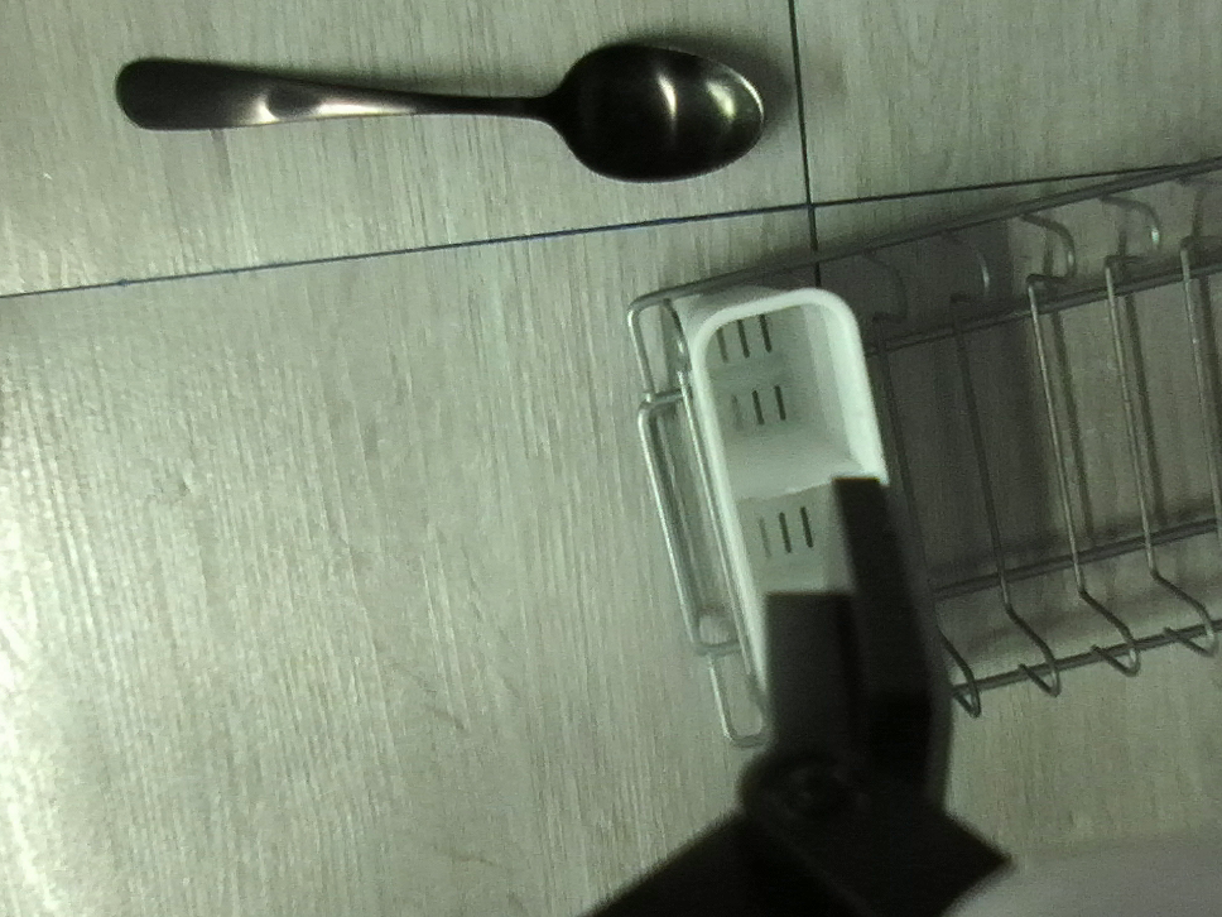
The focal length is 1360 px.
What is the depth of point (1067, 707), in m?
0.497
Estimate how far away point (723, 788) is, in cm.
48.9
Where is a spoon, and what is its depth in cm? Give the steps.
Position in the image: (652, 107)
Endpoints: (125, 113), (763, 113)
Size in pixels = 763 − 125 = 638 px
Real size ≈ 19.4 cm
Distance from the camera = focal length × real size ÷ size in pixels = 1360 × 19.4 ÷ 638 = 41.4 cm
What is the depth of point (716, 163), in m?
0.433
